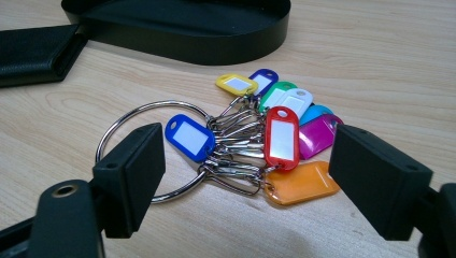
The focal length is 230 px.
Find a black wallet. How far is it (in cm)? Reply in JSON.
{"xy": [40, 51], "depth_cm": 22.6}
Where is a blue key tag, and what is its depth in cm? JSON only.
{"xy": [191, 138], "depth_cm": 15.2}
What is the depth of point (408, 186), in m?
0.064
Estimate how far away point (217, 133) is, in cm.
15.6
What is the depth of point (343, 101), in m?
0.186
